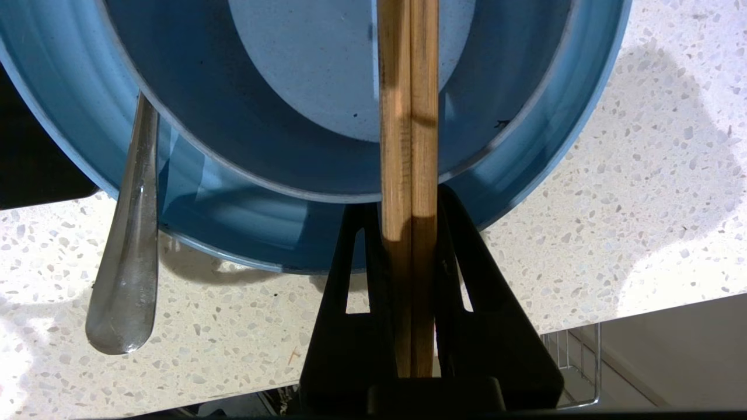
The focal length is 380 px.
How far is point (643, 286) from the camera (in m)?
0.18
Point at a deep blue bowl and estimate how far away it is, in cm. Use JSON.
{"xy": [280, 135], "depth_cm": 13.6}
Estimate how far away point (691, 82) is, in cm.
16.6
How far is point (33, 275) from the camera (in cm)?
16.1
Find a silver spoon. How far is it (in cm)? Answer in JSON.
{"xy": [126, 280], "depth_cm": 12.0}
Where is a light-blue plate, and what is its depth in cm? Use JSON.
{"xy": [244, 233], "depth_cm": 14.2}
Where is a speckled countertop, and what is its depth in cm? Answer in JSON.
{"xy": [613, 205], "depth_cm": 17.3}
